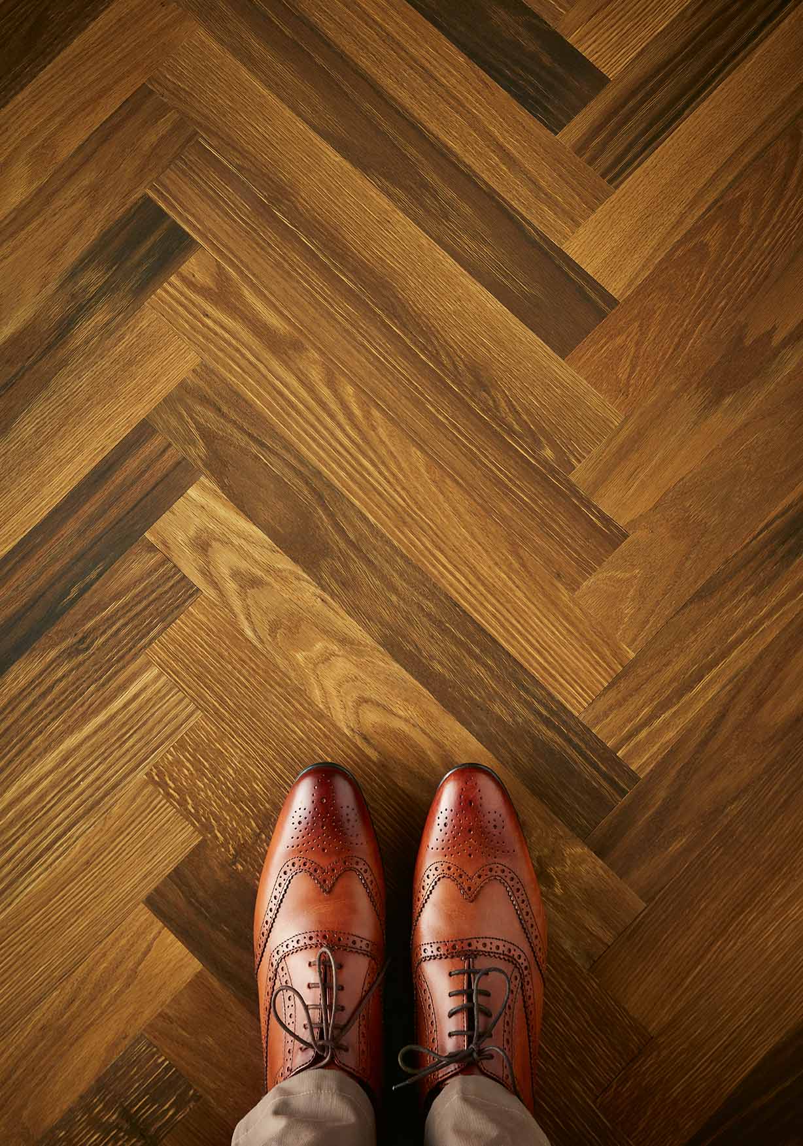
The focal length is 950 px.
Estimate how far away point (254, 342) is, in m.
0.83
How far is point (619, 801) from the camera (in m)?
0.79
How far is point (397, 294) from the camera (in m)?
0.83
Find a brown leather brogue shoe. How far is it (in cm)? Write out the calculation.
Position in the image: (475, 940)
Edges: (471, 764), (478, 1071)
Size in the image = √((478 − 471)² + (1071 − 764)²) = 307 px
Real size ≈ 24.3 cm
Depth = focal length × real size ÷ size in the image = 950 × 24.3 ÷ 307 = 75.2 cm
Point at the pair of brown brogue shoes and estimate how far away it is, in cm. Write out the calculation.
Position in the image: (446, 936)
Edges: (284, 802), (532, 1105)
Size in the image = √((532 − 284)² + (1105 − 802)²) = 392 px
Real size ≈ 31.1 cm
Depth = focal length × real size ÷ size in the image = 950 × 31.1 ÷ 392 = 75.4 cm
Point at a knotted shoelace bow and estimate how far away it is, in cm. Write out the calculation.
Position in the image: (477, 1033)
Edges: (397, 1089), (507, 973)
Size in the image = √((507 − 397)² + (1089 − 973)²) = 160 px
Real size ≈ 12.1 cm
Depth = focal length × real size ÷ size in the image = 950 × 12.1 ÷ 160 = 71.8 cm
